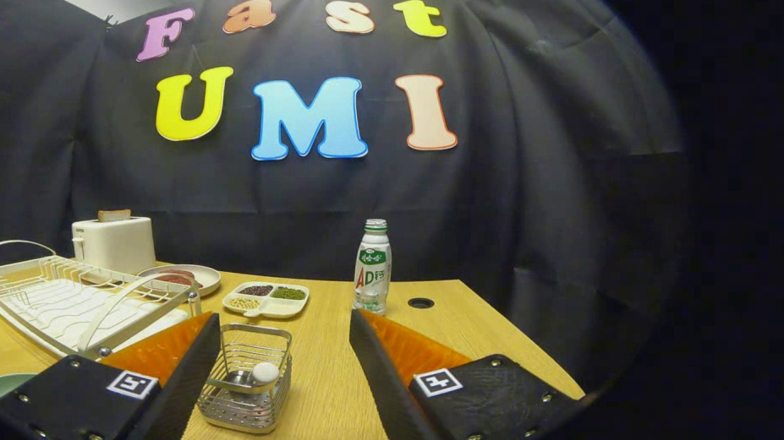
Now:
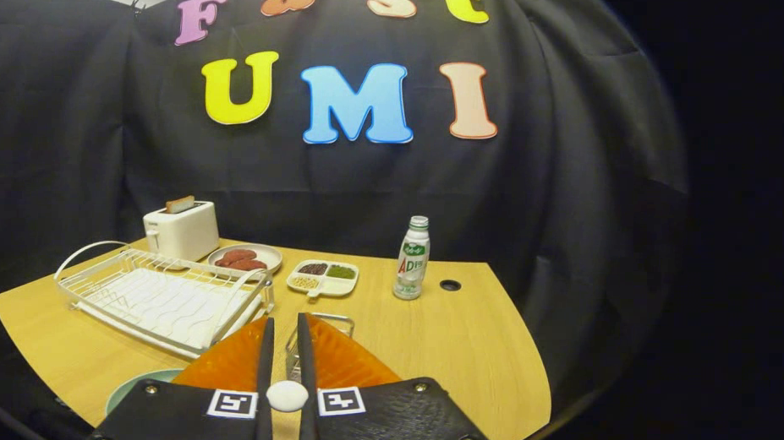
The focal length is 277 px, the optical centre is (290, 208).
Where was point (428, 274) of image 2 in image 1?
[392, 292]
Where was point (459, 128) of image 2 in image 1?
[417, 140]
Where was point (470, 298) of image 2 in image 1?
[447, 314]
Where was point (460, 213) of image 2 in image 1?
[424, 229]
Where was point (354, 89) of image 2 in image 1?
[307, 103]
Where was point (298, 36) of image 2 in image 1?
[255, 53]
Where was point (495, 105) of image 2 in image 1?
[454, 115]
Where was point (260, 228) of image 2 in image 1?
[204, 252]
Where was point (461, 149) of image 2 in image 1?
[420, 162]
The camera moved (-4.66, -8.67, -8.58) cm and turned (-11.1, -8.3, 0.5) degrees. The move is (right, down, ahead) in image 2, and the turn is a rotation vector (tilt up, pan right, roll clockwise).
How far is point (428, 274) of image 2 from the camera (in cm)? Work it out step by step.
Match in image 1: (392, 292)
Lens distortion: too large to triangulate
Depth by eye ≈ 64.6 cm
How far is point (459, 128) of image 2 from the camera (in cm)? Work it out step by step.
Match in image 1: (417, 140)
Lens distortion: too large to triangulate
Depth by eye ≈ 70.1 cm
